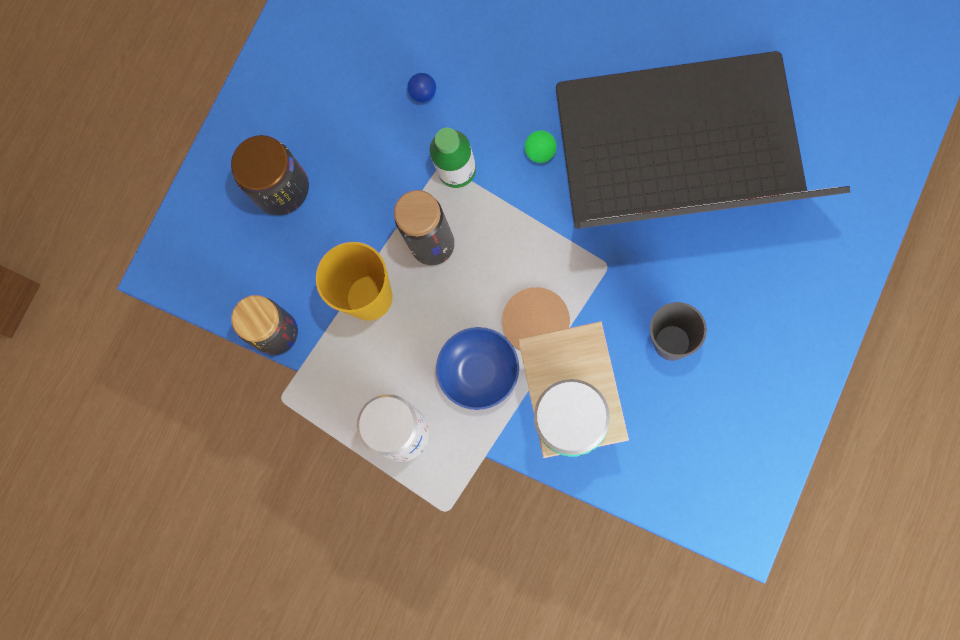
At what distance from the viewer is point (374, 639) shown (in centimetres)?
200.7

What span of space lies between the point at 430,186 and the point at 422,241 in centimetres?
16.4

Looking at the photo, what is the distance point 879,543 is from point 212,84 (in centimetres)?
165.0

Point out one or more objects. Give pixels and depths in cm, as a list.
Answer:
- ball [540,146]: 138.5 cm

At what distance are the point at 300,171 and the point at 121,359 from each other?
0.96 metres

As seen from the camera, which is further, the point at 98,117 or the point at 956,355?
the point at 98,117

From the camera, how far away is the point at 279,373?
213.3cm

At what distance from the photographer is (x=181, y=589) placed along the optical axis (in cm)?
206.1

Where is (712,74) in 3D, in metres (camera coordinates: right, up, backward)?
(0.313, 0.331, -1.414)

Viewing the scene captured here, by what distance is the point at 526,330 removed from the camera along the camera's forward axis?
137.3cm

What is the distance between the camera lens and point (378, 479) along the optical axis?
6.789ft

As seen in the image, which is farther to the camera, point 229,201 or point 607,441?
point 229,201

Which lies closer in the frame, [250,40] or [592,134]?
[592,134]

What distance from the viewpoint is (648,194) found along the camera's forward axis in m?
1.39

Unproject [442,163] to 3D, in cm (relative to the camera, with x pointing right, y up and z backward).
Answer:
(-4.8, 20.1, -134.8)

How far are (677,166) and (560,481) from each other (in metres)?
0.44

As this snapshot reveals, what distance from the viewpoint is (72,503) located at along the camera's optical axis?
6.946 ft

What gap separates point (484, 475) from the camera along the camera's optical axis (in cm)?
205.1
